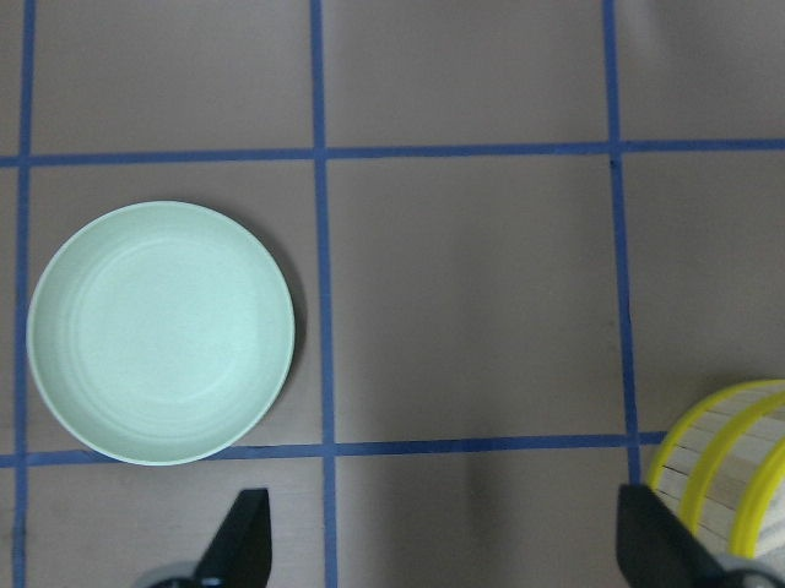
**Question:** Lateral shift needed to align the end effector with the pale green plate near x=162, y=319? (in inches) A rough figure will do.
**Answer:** left: 8 in

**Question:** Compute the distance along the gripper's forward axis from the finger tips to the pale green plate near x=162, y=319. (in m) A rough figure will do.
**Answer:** 0.30 m

